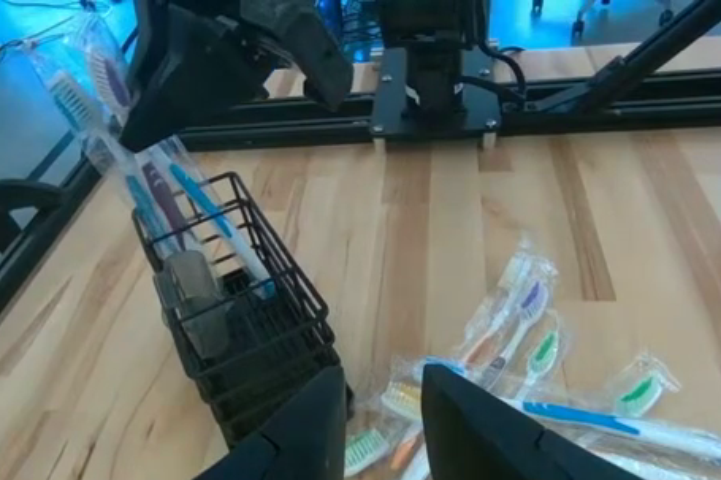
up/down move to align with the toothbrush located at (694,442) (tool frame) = 114 mm down.
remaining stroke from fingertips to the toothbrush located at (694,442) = 131 mm.
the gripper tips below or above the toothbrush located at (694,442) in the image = Above.
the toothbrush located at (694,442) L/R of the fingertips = Right.
